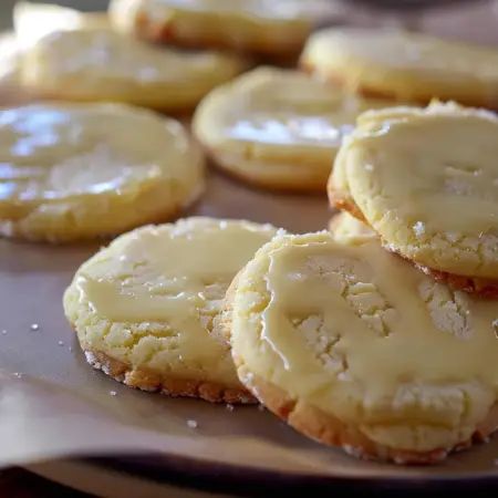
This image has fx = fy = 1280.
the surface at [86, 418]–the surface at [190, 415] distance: 0.025 meters.
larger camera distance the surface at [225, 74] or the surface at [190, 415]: The surface at [225, 74].
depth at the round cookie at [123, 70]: 0.435 meters.
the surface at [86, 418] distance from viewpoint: 0.309 meters.
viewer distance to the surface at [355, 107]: 0.414 meters.
